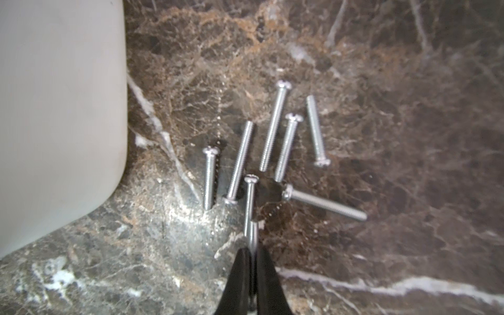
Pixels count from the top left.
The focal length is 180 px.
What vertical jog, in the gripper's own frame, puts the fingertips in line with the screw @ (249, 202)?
0.024 m up
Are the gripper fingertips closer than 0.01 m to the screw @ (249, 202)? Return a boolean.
False
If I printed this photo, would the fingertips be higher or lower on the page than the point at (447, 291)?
Higher
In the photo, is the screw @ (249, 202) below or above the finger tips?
Above
